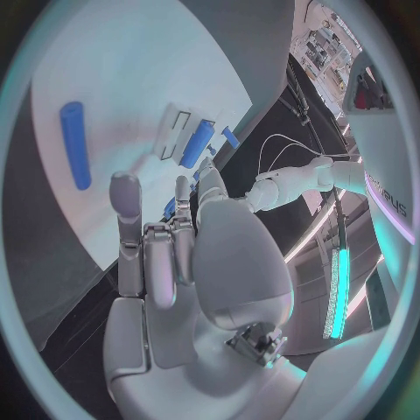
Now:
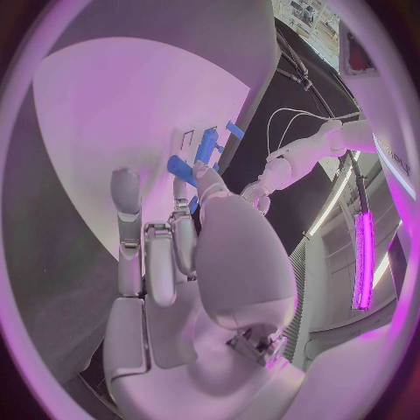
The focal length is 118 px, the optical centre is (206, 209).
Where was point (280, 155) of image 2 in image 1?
[269, 177]
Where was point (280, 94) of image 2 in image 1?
[279, 121]
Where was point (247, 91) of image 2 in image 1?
[249, 105]
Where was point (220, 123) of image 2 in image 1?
[219, 122]
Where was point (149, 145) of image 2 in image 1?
[138, 108]
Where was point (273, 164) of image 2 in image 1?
[261, 184]
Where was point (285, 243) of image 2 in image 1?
hidden
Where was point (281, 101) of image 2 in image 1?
[278, 128]
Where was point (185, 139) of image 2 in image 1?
[179, 119]
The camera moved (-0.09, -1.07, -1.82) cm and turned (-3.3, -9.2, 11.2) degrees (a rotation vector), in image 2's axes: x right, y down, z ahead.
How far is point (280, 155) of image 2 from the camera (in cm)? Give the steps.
Match in image 1: (269, 177)
Lens distortion: too large to triangulate
Estimated depth ≈ 35.5 cm
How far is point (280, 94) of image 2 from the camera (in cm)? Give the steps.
Match in image 1: (279, 121)
Lens distortion: too large to triangulate
Estimated depth ≈ 46.6 cm
